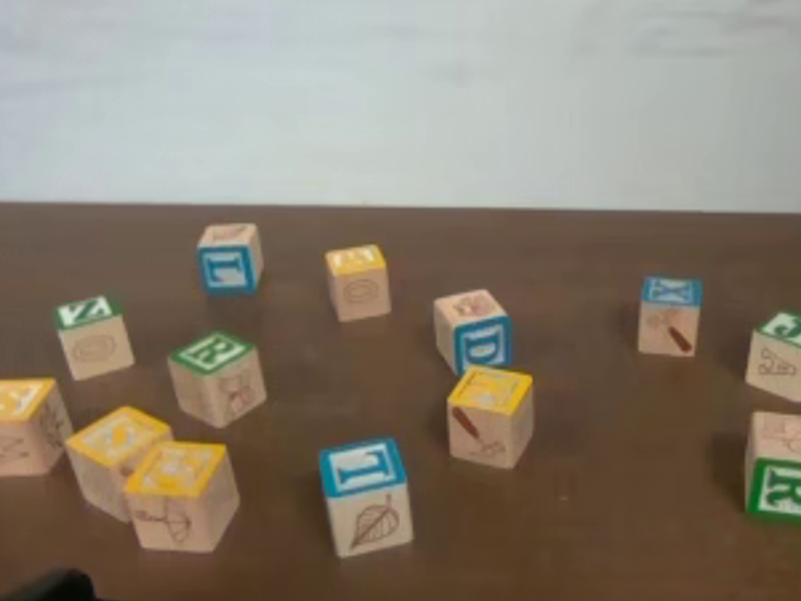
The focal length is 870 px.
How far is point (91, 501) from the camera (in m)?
0.359
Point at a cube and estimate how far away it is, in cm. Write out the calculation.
Position in the image: (363, 474)
Opposite edges: (357, 446), (378, 550)
Apparent size = √((378 − 357)² + (550 − 446)²) = 106 px
Physical size ≈ 4.1 cm
Distance from the camera = focal length × physical size / apparent size = 870 × 4.1 / 106 = 33.7 cm
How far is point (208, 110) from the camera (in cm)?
61.1
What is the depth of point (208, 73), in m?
0.598
